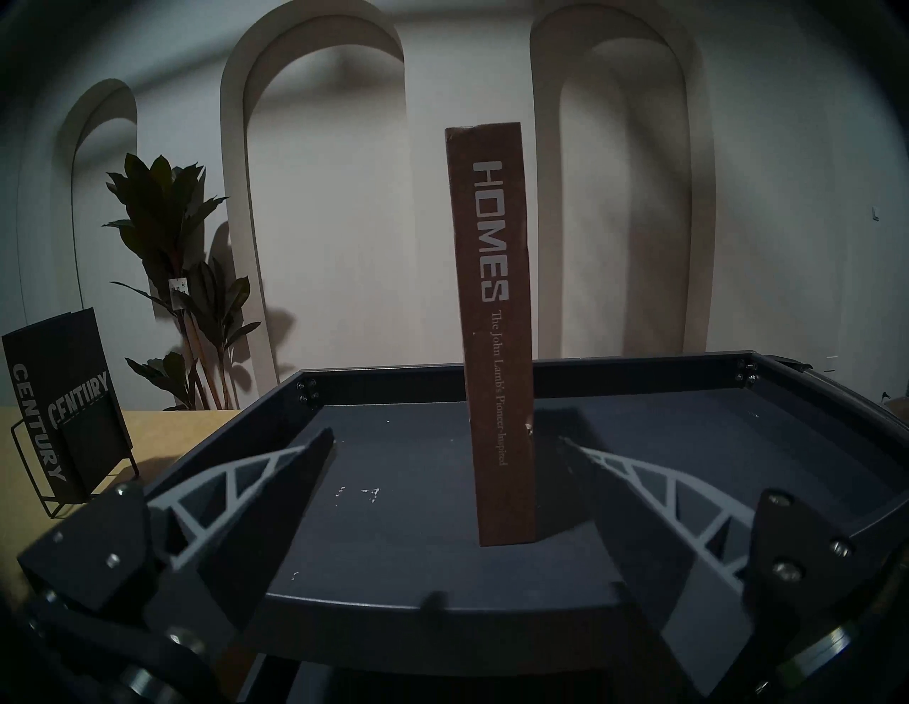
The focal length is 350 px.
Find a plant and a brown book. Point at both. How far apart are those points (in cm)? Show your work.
Plant: pixel (178, 380), depth ≈ 127.3 cm
Brown book: pixel (484, 152), depth ≈ 17.3 cm
Difference across the image ≈ 113.2 cm
Depth difference = 127.3 - 17.3 = 110.0 cm
Total distance = √(difference across the image² + depth difference²) = √(113.2² + 110.0²) = 157.8 cm
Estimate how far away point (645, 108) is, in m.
1.380
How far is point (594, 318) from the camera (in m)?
1.636
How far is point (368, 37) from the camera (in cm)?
131.7
